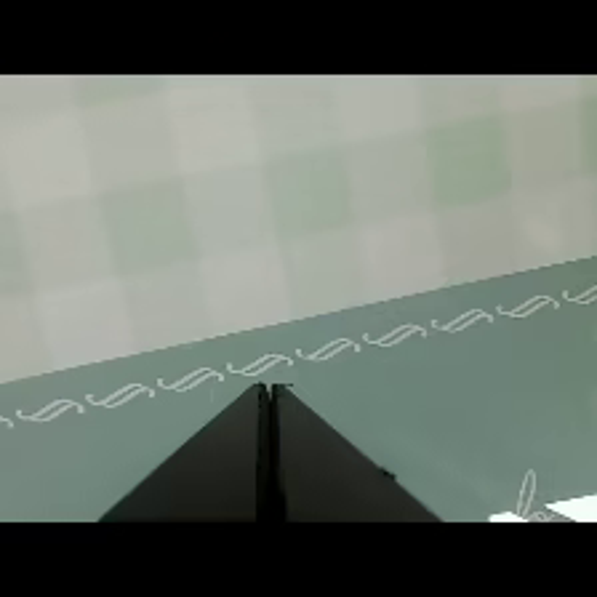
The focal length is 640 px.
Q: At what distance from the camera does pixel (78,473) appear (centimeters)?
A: 31.7 cm.
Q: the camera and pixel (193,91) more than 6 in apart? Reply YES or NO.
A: YES.
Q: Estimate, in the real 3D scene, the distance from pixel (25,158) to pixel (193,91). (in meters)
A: 0.083 m.
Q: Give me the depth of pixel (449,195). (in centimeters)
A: 31.3 cm.
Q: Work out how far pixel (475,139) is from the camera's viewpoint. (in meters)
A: 0.309 m.
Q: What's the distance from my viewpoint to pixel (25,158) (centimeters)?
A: 29.3 cm.
